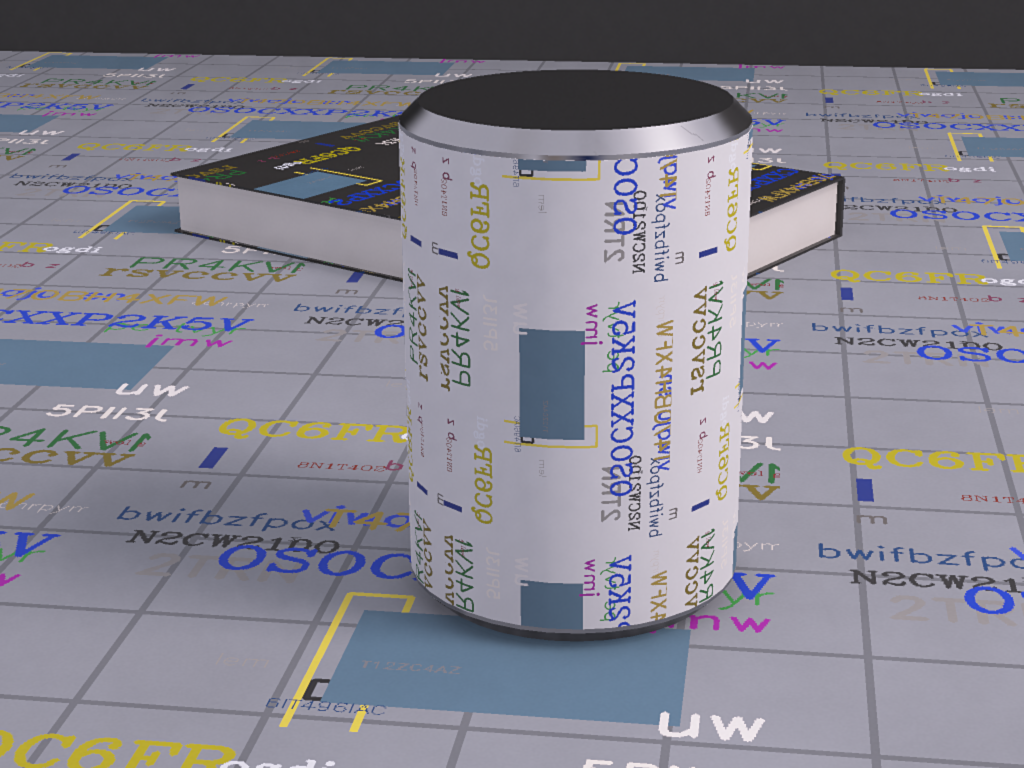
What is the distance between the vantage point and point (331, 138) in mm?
755

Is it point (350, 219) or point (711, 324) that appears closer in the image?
point (711, 324)

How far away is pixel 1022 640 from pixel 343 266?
0.331m

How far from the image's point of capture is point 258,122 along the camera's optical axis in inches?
35.42

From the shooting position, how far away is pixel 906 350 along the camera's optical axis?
0.568 metres

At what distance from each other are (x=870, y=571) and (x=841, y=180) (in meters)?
0.293

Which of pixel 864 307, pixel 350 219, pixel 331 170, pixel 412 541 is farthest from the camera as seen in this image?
pixel 331 170

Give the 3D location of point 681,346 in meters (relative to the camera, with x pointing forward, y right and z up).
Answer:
(0.370, 0.034, 0.008)

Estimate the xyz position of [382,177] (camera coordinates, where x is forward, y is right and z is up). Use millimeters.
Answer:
(689, -49, 78)

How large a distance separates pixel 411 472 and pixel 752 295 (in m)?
0.249

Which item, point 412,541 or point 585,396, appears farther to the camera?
point 412,541

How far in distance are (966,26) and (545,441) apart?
2.370 feet

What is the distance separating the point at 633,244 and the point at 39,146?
0.557 metres

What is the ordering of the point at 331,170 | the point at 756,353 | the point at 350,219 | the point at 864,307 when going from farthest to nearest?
the point at 331,170 → the point at 350,219 → the point at 864,307 → the point at 756,353

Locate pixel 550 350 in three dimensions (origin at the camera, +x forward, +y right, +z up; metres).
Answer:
(0.364, 0.008, 0.007)

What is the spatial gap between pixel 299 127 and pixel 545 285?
1.804ft

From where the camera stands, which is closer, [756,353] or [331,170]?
[756,353]

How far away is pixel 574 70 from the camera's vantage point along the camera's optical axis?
0.413 meters

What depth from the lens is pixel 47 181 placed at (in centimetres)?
78.6

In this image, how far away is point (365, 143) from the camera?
29.33 inches

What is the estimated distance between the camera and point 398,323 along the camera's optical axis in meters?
0.597

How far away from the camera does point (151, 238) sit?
2.290ft

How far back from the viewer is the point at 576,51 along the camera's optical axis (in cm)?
105.3
